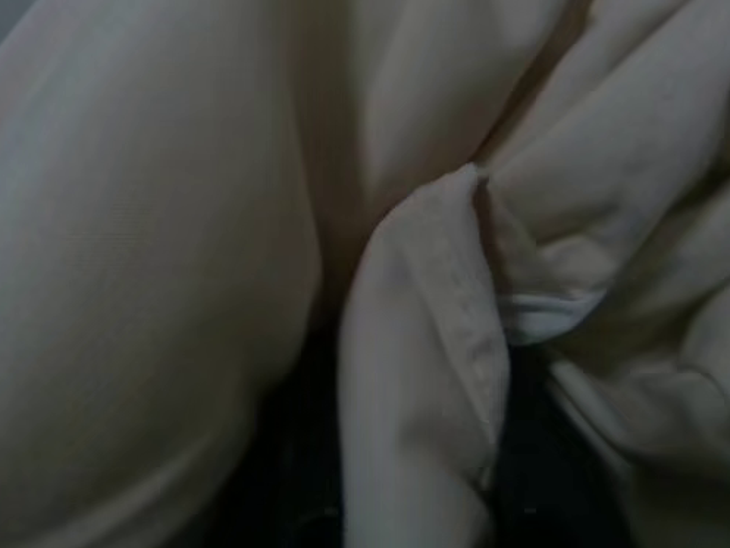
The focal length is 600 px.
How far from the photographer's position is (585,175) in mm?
73

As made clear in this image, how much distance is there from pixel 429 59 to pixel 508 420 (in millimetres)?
43

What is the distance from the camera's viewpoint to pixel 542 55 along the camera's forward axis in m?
0.078

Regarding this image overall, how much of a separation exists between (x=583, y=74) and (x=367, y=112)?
2.9 centimetres

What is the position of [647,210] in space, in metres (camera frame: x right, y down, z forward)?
(0.036, -0.008, 0.076)

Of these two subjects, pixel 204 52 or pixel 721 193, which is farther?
pixel 721 193

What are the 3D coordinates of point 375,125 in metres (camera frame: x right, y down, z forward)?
(0.001, -0.018, 0.074)

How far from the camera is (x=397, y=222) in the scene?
6.6cm

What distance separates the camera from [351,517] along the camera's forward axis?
58mm

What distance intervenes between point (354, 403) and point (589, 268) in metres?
0.037

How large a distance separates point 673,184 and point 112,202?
2.58 inches

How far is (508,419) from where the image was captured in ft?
0.213

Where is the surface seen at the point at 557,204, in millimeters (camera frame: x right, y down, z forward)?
(24, -9, 75)

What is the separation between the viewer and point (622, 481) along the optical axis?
0.074 m

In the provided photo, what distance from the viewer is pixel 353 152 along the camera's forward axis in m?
0.074

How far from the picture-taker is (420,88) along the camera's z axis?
0.073 metres

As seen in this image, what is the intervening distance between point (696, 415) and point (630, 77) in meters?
0.043

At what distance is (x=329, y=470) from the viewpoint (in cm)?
6.1

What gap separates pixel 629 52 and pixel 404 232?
4.0 centimetres
